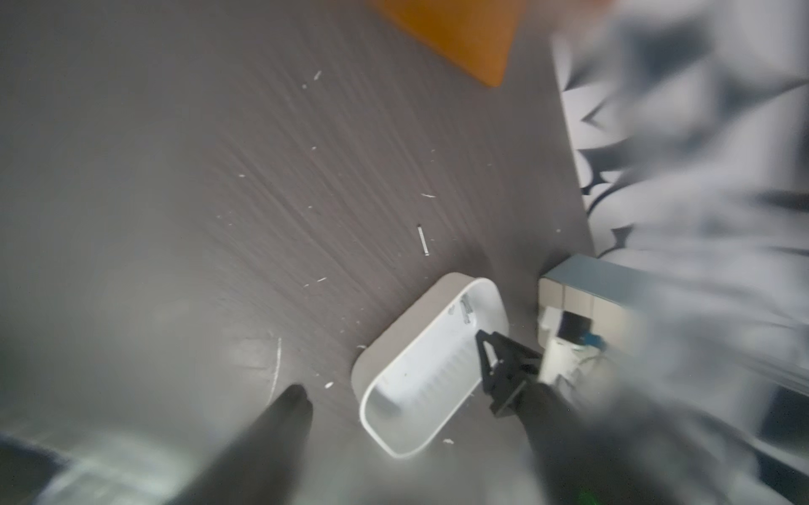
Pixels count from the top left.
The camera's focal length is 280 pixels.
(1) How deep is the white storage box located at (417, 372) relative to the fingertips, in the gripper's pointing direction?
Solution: Roughly 25.4 centimetres.
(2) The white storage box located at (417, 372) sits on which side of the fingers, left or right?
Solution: Pretty sure it's right.
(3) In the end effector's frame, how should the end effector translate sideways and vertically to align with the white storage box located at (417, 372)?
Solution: The gripper should go 1.5 centimetres to the right and 28.2 centimetres down.
